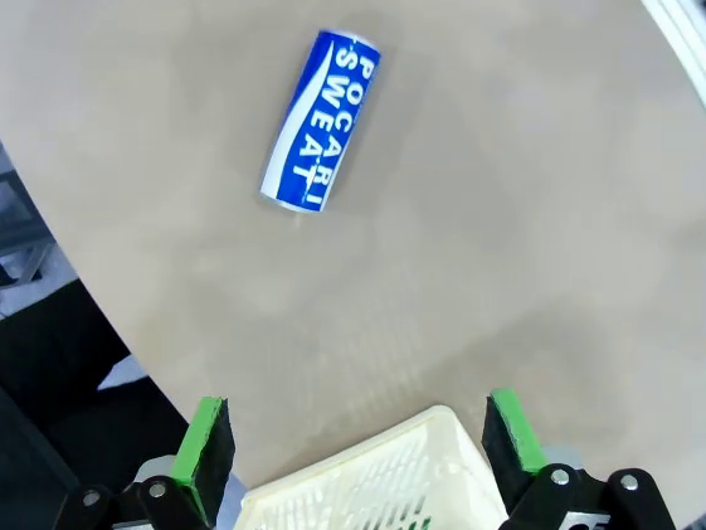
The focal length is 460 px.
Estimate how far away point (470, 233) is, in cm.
36.5
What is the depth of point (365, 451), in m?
0.41
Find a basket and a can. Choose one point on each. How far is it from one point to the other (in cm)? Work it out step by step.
Basket: pixel (373, 499), depth ~ 33.5 cm
Can: pixel (320, 156), depth ~ 31.6 cm
Difference in the image plane ~ 26.4 cm
Depth difference = 33.5 - 31.6 = 1.9 cm
Straight-line distance = sqrt(difference in the image plane**2 + depth difference**2) = sqrt(26.4**2 + 1.9**2) = 26.5 cm
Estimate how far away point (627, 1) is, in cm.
29.6
